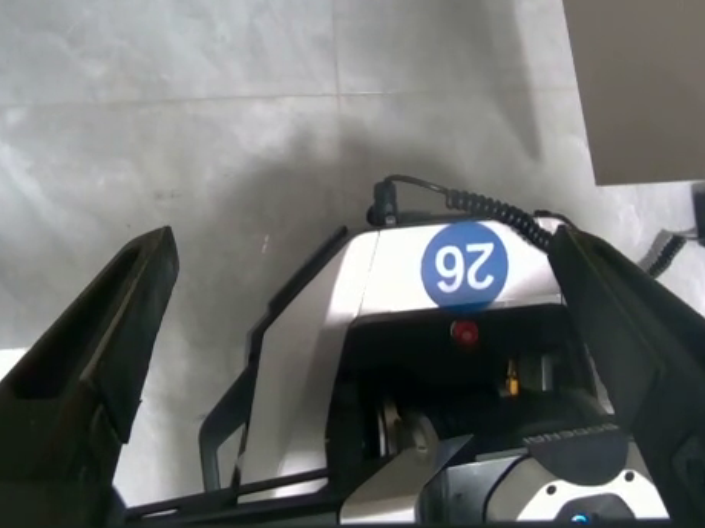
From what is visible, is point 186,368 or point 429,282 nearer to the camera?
point 429,282

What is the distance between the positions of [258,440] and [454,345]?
225 millimetres

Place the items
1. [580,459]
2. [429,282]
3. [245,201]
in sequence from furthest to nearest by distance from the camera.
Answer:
1. [245,201]
2. [429,282]
3. [580,459]

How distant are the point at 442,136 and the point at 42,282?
60.3 cm

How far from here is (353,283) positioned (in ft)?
1.610

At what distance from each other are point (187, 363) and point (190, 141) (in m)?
0.315

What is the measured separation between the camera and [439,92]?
73.8 centimetres

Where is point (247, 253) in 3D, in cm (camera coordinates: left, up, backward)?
(15.2, 1.5, -70.9)

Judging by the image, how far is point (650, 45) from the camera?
0.537 meters

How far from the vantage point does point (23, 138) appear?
62.8 cm

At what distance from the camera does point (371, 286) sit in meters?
0.495

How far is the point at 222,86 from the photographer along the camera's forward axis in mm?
671

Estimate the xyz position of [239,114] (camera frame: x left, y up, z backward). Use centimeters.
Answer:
(15.6, 20.7, -68.1)

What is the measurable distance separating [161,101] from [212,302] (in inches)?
11.13

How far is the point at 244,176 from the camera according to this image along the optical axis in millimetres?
693

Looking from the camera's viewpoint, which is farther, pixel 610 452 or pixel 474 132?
pixel 474 132

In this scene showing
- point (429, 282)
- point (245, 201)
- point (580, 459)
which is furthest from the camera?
point (245, 201)

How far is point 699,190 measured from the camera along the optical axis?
85.7 cm

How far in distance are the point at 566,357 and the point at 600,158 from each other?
273 millimetres

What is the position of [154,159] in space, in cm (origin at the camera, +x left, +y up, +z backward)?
(27.0, 14.1, -66.4)

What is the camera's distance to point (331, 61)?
27.42 inches

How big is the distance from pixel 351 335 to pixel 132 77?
0.455 m

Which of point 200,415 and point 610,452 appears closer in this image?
point 610,452
